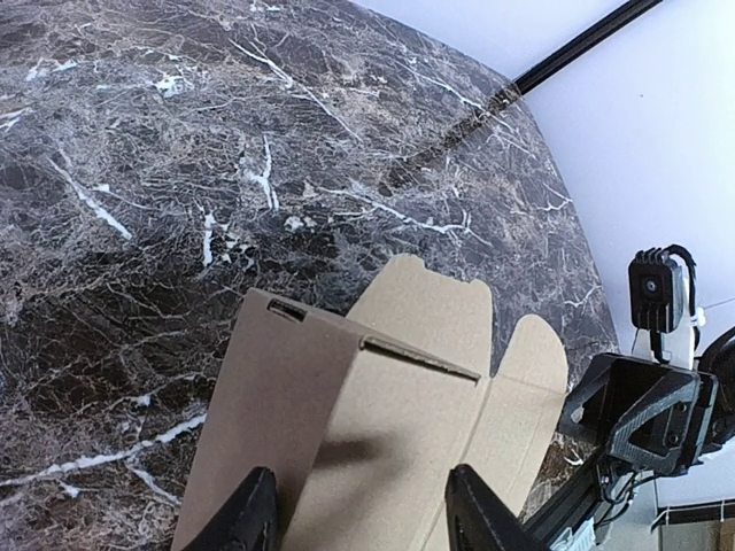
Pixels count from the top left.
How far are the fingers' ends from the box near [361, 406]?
Around 2.2 cm to the box near [361, 406].
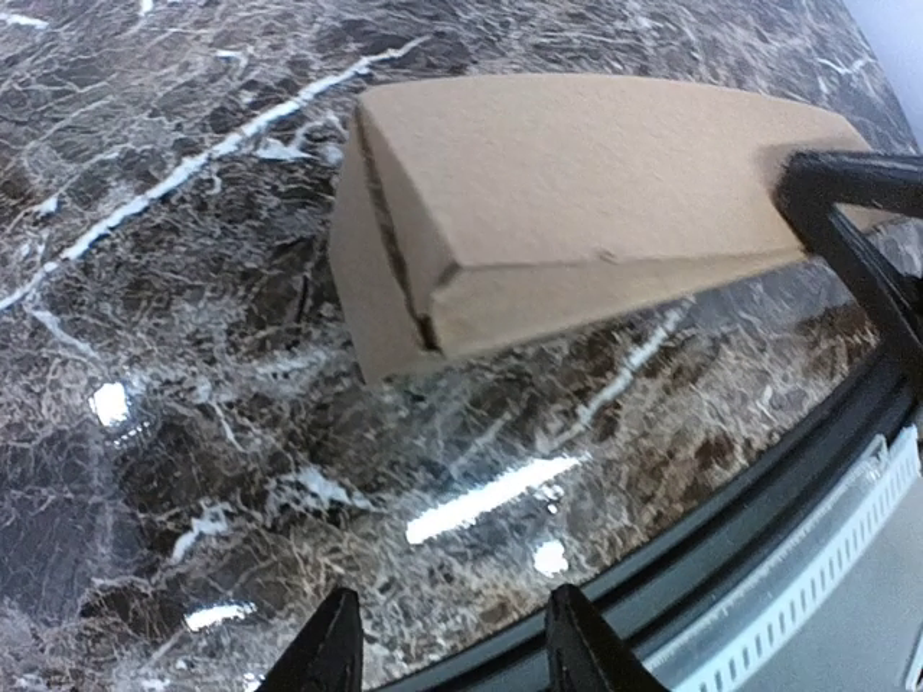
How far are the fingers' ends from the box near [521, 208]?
Around 7.9 cm to the box near [521, 208].
